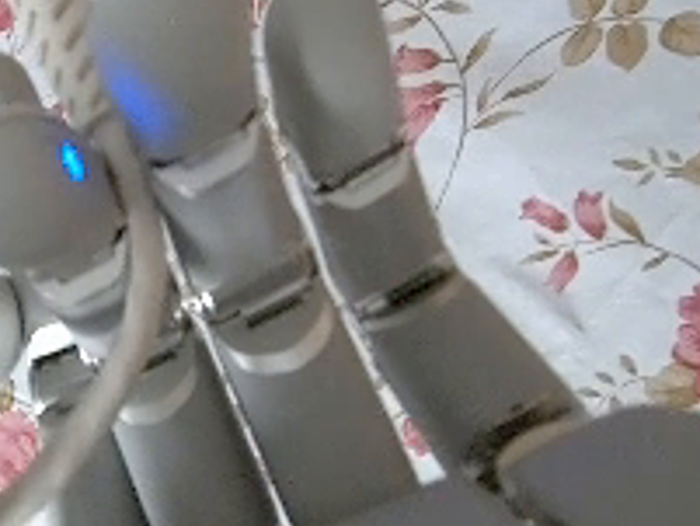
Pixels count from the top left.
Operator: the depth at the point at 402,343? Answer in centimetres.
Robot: 12.0
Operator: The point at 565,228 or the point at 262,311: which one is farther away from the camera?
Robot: point at 565,228
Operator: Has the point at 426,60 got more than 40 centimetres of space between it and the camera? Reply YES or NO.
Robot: YES
